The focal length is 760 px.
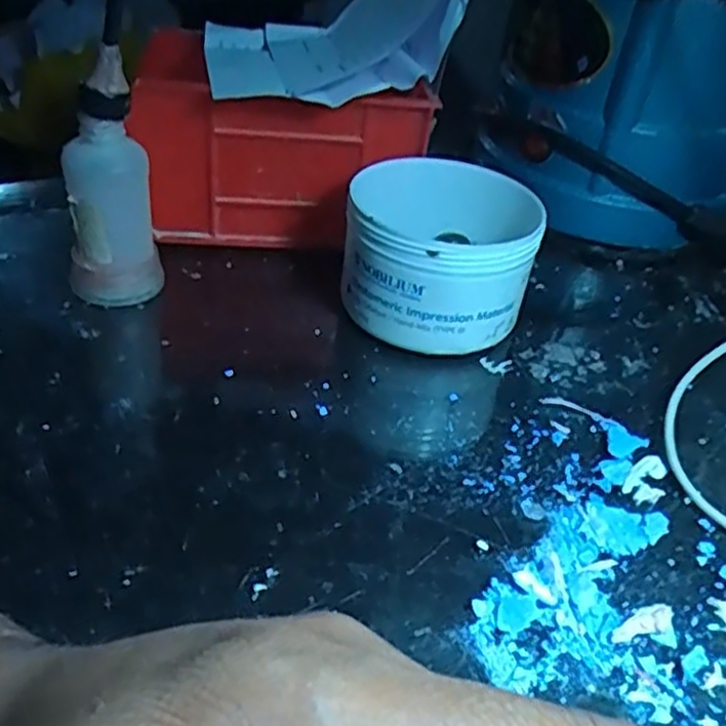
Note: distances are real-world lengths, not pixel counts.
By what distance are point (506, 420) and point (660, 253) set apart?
0.19m

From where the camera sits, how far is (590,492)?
0.30 m

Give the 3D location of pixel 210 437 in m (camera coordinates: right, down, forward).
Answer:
(-0.061, 0.030, 0.305)

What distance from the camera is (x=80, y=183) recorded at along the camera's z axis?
1.095 ft

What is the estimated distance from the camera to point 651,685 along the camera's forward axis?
0.24m

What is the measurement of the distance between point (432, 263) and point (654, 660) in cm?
17.5

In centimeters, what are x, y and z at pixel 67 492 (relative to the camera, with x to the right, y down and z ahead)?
(-10.8, 4.7, 27.6)

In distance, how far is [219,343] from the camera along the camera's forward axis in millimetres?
356

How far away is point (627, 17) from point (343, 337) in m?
0.22

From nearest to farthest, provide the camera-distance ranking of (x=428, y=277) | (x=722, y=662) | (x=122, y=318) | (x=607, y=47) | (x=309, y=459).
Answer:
(x=722, y=662), (x=309, y=459), (x=428, y=277), (x=122, y=318), (x=607, y=47)

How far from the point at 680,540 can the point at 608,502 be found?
29 millimetres

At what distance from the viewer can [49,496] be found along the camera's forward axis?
10.78 inches

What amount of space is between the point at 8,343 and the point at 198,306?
8.7 cm

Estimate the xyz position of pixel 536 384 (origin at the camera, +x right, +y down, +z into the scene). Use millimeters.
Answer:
(81, 10, 354)

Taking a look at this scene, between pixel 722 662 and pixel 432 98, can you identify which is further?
pixel 432 98

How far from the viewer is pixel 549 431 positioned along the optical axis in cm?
32.6

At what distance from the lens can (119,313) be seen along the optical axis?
369 mm

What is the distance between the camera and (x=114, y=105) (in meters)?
0.32

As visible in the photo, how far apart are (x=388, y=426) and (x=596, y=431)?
9.1 centimetres

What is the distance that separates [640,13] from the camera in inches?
15.23

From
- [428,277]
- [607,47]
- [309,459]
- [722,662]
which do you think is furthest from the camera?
[607,47]

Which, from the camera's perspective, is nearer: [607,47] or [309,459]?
[309,459]

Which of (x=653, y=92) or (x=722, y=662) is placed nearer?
(x=722, y=662)
